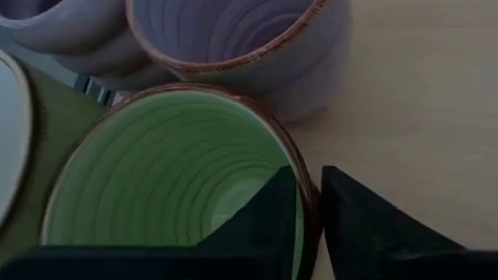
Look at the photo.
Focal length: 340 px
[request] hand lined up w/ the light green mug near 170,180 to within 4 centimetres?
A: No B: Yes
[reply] A
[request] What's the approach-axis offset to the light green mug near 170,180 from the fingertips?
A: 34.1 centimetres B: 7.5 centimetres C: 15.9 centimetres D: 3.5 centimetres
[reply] D
